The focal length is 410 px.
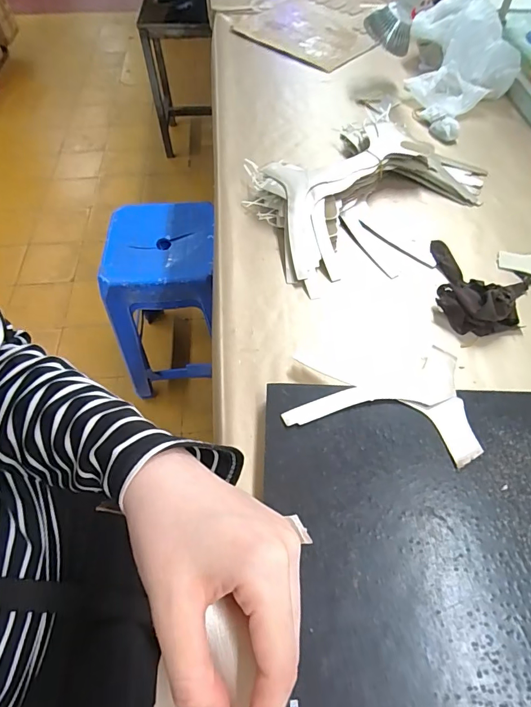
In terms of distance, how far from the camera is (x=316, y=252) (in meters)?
0.498

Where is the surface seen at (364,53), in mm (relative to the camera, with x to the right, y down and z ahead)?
(183, -556, 749)

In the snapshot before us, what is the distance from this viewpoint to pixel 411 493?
349 mm

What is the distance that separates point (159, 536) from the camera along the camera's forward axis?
19.6 cm

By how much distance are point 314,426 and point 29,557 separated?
0.274 m

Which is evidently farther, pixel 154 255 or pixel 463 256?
pixel 154 255

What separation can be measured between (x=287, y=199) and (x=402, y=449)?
341 millimetres

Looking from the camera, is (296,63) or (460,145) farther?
(296,63)

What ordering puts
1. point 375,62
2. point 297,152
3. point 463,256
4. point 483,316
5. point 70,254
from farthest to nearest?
point 70,254 > point 375,62 > point 297,152 > point 463,256 > point 483,316

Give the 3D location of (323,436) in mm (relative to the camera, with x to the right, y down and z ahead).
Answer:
(53, 75, 375)

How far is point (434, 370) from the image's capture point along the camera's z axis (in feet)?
1.345

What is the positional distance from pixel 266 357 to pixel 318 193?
23.1 centimetres

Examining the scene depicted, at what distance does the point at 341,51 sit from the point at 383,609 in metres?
0.880

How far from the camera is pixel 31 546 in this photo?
0.374 meters

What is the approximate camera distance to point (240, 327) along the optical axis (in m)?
0.467

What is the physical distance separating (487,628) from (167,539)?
10.09 inches

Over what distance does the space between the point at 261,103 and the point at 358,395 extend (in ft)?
1.769

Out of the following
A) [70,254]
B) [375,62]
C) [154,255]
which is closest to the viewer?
[375,62]

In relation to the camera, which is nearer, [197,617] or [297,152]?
[197,617]

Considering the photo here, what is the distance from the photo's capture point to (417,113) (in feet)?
2.142

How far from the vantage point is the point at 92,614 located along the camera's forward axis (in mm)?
397

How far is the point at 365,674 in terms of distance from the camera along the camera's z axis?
11.38 inches

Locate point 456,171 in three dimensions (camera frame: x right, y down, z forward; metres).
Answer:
(0.280, -0.267, 0.592)
